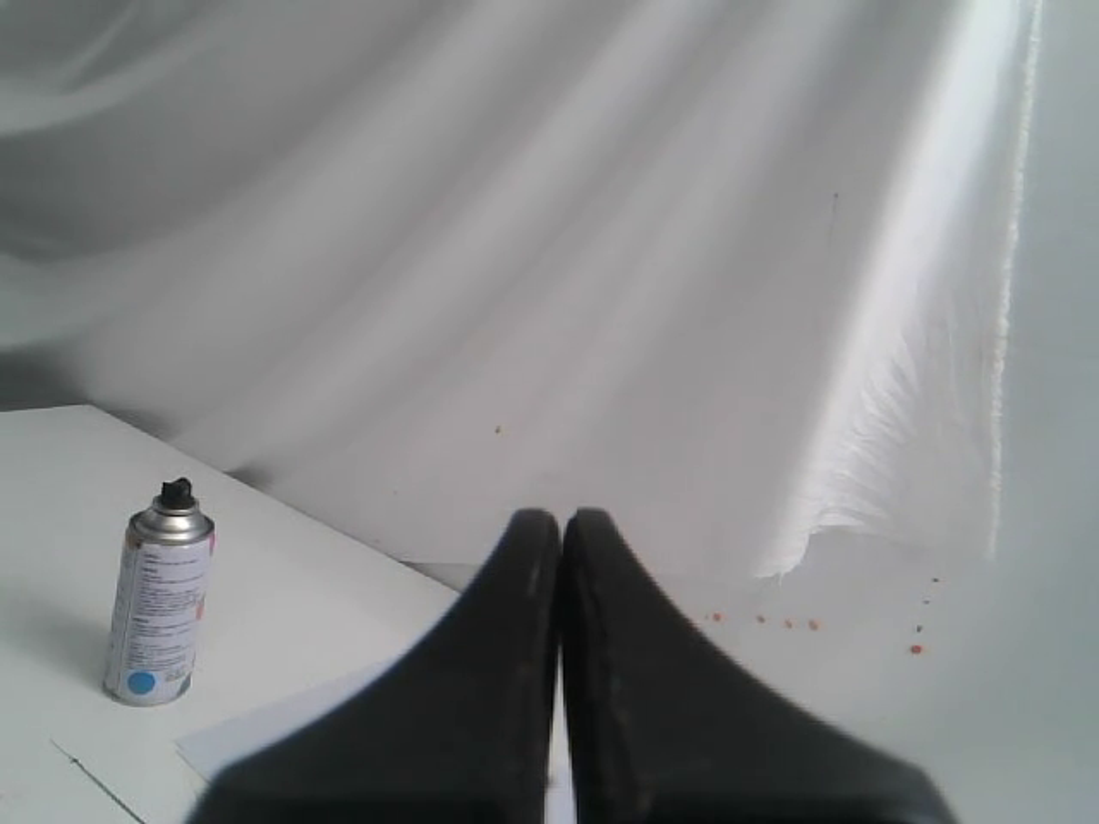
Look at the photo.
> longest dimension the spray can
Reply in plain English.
I'd say 17.1 cm.
